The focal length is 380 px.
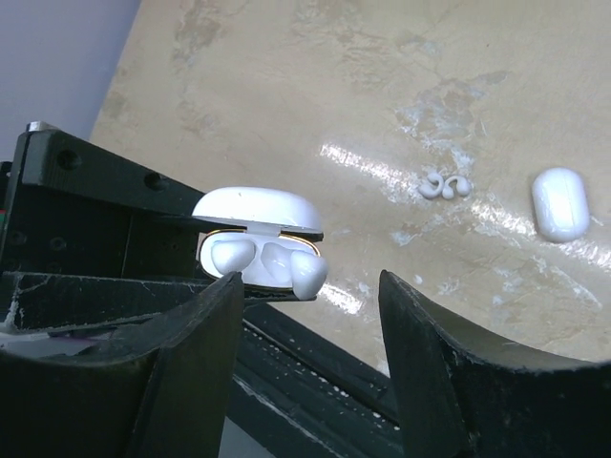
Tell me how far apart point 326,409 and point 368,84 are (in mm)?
374

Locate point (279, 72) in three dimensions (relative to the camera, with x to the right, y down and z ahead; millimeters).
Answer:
(-44, -212, 488)

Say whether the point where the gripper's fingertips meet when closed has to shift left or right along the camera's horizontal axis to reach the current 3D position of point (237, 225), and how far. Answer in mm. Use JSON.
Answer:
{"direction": "left", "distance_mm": 30}

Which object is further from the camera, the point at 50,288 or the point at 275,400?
the point at 275,400

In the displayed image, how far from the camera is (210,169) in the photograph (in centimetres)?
51.8

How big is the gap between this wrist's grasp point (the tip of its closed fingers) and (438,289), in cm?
27.2

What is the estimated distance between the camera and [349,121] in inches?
17.38

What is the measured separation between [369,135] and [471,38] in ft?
0.473

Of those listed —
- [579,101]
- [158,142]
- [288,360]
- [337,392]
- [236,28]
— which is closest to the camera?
[579,101]

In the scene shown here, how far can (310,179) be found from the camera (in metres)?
0.455

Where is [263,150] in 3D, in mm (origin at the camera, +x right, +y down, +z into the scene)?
(-65, -110, 487)

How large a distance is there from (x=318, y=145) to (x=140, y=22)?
0.404m

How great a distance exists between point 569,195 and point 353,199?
20.7cm

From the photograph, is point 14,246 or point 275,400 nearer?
point 14,246

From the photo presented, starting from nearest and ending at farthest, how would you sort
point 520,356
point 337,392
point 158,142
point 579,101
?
point 520,356
point 579,101
point 337,392
point 158,142

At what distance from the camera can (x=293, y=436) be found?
427 millimetres

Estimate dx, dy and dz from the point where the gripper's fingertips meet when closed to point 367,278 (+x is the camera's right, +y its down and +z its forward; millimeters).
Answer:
(61, 30, 267)

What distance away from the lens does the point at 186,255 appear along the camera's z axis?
0.206 metres

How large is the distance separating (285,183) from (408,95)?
0.573ft

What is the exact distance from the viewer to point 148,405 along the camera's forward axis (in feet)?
0.214

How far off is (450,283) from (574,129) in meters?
0.186

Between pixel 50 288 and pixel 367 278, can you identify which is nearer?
pixel 50 288

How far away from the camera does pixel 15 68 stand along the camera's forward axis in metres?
0.540

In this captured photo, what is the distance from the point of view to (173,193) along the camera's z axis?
16.1cm

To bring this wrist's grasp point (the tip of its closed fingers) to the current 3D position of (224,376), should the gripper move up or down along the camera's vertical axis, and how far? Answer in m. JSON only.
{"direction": "down", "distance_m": 0.027}

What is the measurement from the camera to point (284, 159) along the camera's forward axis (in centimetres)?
47.3

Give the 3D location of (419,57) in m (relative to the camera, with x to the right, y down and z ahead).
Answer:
(0.118, -0.197, 0.415)
